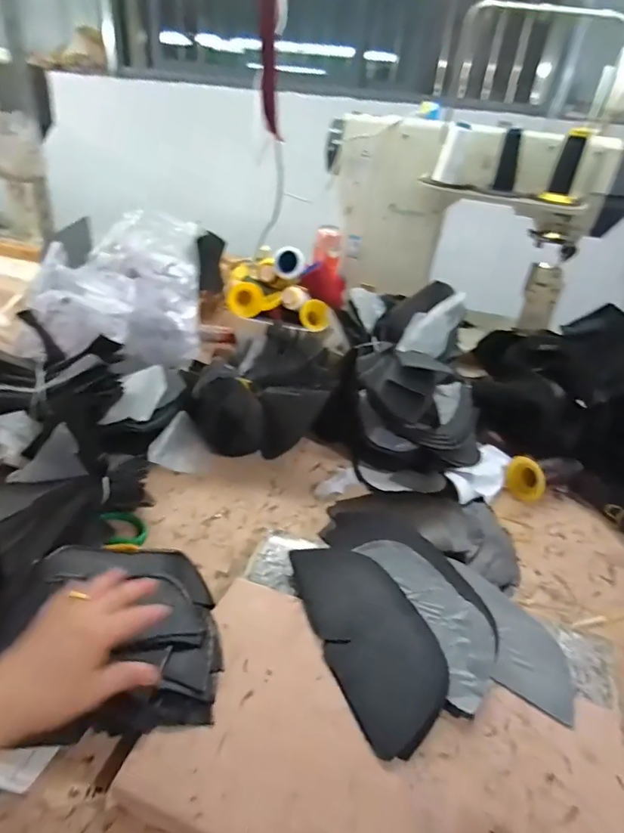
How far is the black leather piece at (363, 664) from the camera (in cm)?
49.5
